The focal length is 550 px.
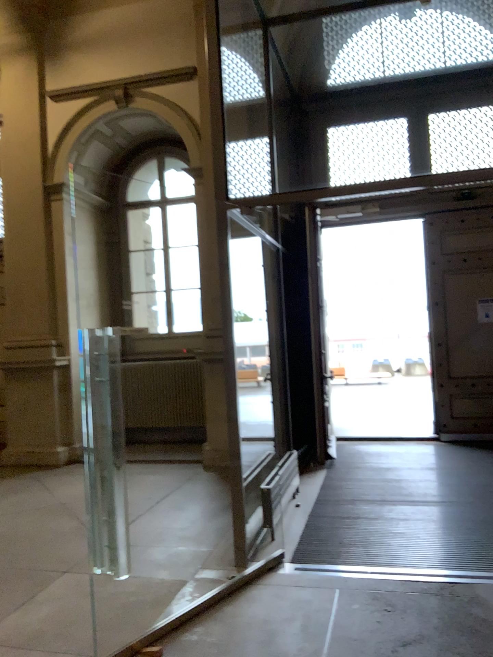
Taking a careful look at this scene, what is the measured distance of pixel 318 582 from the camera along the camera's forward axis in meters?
3.18

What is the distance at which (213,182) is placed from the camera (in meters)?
3.56

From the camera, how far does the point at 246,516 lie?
4.27 m

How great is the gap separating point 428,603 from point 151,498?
273 cm

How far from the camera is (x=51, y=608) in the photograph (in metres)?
3.05

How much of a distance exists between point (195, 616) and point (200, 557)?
74 cm

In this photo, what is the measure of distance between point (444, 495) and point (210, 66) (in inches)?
148

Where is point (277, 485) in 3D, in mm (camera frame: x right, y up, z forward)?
(264, -1403, 4879)

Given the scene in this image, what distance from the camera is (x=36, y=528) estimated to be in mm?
4312

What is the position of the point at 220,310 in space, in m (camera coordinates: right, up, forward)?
(-0.17, 0.10, 3.59)

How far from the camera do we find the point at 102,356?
8.54 ft

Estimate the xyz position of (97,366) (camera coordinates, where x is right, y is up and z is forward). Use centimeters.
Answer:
(-71, -19, 261)

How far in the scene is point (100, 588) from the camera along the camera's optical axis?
326cm

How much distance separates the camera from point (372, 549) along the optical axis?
3.60 meters

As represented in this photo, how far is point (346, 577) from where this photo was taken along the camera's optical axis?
10.5ft

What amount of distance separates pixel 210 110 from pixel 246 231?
2.63 feet

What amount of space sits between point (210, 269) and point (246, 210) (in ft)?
1.50
